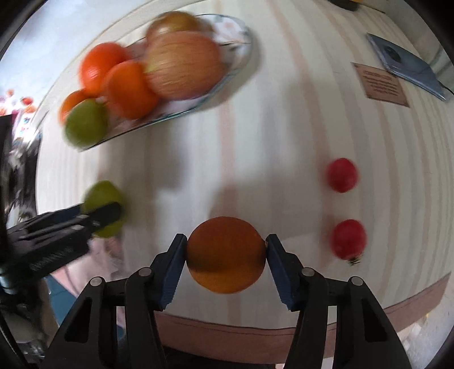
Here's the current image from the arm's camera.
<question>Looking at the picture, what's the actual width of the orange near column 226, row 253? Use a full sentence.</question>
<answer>To fit around the orange near column 226, row 253, the fingers should spread 4.7 cm.</answer>
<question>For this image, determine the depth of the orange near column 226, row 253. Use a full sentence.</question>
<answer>The depth at the orange near column 226, row 253 is 9.2 cm.</answer>
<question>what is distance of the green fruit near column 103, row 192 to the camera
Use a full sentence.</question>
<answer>Relative to the camera, the green fruit near column 103, row 192 sits at a depth of 12.9 cm.</answer>
